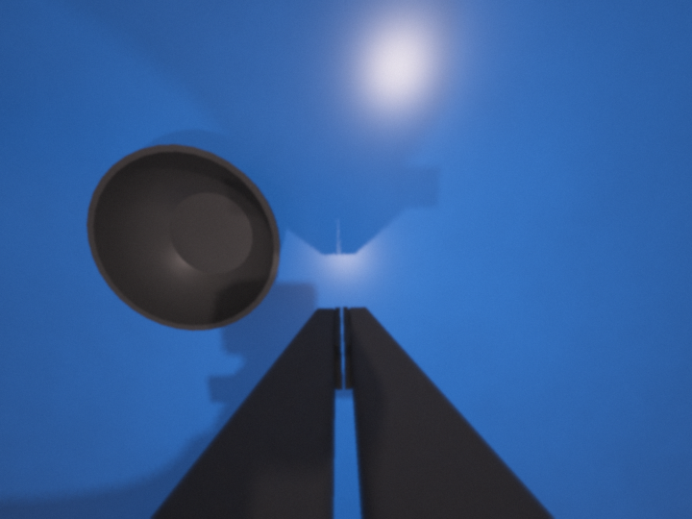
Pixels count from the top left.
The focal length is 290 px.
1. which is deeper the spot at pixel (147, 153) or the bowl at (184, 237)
bowl at (184, 237)
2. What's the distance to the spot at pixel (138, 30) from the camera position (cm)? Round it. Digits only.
14
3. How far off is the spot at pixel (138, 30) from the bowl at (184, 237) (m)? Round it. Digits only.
0.10
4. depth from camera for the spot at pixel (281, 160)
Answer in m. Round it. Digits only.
0.16
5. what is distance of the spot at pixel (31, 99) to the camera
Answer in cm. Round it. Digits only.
15
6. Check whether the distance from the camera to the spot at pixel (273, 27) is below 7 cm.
no
